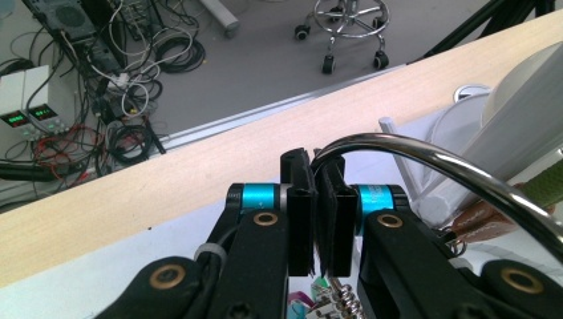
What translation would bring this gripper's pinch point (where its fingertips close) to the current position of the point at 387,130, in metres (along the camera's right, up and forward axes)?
(0.047, 0.023, 0.041)

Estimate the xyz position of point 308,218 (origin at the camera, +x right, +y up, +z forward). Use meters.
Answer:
(0.008, -0.017, 0.082)

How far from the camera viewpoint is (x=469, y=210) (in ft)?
0.336

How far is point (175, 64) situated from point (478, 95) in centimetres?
123.7

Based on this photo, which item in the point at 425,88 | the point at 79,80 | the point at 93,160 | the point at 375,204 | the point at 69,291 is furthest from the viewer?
the point at 79,80

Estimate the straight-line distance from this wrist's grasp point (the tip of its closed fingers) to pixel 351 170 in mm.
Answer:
156

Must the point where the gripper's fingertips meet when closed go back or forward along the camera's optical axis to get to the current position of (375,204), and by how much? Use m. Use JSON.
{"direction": "back", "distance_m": 0.031}

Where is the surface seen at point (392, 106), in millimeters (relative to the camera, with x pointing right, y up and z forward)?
(121, 57, 315)

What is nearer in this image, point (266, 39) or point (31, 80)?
point (31, 80)

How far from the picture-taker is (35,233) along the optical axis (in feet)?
0.856

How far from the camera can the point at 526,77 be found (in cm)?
19.3

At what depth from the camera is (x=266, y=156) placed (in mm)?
286

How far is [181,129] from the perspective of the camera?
110.2cm

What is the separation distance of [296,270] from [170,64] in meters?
1.358

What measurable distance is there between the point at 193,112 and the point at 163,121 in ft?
0.384

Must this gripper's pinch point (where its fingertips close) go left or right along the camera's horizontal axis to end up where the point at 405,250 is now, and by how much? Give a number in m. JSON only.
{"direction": "right", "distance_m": 0.016}

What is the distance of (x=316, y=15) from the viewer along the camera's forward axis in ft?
4.151

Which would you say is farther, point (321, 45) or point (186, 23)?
point (186, 23)

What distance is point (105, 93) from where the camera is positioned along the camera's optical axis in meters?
1.167

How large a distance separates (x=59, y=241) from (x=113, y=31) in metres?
1.269

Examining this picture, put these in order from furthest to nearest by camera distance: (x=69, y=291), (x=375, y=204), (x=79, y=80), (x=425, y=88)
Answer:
(x=79, y=80) → (x=425, y=88) → (x=69, y=291) → (x=375, y=204)

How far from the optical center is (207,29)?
1.381 meters

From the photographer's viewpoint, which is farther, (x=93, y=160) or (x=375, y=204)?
(x=93, y=160)

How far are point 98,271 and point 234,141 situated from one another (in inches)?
6.38

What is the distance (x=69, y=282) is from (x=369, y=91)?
1.103ft

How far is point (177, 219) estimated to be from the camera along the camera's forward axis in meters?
0.243

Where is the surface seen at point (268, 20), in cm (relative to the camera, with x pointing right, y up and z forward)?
(-6.4, 67.7, 140.2)
